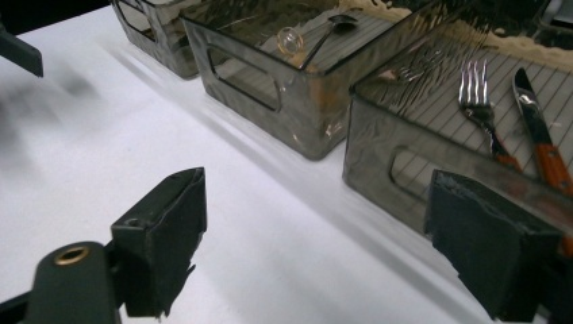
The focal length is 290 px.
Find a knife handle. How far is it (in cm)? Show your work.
Location: (556, 176)
Opposite edges: (543, 175), (563, 165)
Size in the image = √((563 − 543)² + (175 − 165)²) = 22 px
Real size ≈ 1.4 cm
Depth = focal length × real size / size in the image = 290 × 1.4 / 22 = 18.5 cm
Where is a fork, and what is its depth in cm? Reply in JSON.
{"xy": [476, 108], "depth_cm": 24.3}
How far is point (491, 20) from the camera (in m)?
0.30
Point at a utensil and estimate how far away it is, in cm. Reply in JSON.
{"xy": [342, 22], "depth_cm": 35.2}
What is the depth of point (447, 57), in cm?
25.1
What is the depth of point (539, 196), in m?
0.11
